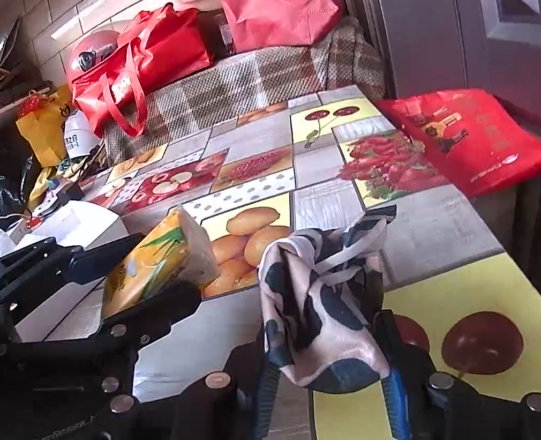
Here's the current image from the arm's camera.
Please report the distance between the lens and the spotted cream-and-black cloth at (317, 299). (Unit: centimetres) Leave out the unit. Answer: 9.1
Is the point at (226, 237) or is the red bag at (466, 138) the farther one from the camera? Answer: red bag at (466, 138)
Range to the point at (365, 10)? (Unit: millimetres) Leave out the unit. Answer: 655
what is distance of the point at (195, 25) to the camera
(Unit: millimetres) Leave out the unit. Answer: 754
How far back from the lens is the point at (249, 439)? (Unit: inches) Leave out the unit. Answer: 2.6
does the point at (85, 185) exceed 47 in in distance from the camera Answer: No
